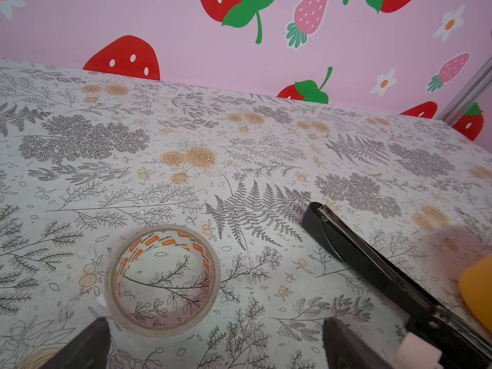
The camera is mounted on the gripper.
Question: Are the gripper fingertips closer than 200 mm to the tape roll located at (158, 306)? Reply YES or NO.
Answer: YES

